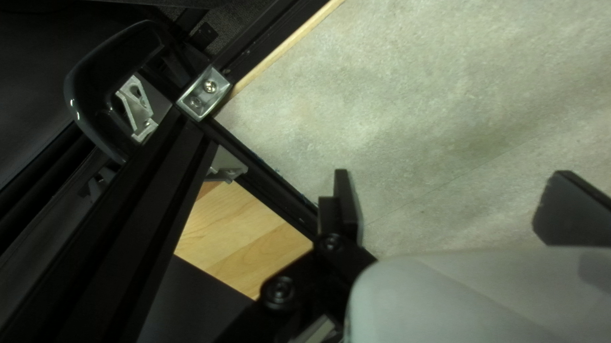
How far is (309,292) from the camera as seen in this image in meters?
0.097

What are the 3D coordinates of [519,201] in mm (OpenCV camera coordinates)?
(188, 25, 299)

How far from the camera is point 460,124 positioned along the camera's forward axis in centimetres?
25.1

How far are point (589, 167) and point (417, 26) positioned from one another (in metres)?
0.194

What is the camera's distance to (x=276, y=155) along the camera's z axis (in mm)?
270

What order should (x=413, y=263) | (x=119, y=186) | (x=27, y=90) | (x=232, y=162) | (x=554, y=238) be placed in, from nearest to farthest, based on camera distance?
(x=413, y=263) < (x=554, y=238) < (x=119, y=186) < (x=232, y=162) < (x=27, y=90)

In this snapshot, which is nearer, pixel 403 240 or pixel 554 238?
pixel 554 238

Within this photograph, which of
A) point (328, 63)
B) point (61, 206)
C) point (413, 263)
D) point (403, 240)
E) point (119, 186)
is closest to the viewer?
point (413, 263)

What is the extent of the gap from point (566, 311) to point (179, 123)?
20.9 centimetres

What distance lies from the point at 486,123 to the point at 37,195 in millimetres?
575

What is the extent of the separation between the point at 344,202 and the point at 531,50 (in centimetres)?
18.4

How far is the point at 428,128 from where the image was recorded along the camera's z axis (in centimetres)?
25.4

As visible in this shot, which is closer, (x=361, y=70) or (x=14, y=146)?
(x=361, y=70)

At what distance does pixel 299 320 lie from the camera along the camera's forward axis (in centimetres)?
9.8

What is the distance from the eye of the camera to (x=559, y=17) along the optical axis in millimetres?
204

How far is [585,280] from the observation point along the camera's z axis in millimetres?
73

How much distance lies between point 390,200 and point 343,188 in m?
0.182

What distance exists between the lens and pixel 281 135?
25.8cm

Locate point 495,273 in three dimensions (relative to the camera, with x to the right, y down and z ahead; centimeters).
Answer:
(4.2, 2.2, 7.5)

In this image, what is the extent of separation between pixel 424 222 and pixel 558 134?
12.6cm

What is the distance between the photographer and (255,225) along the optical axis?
1.062 ft

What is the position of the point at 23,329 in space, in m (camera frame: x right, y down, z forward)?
(-0.091, 0.051, 0.109)

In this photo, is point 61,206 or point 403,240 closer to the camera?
point 403,240
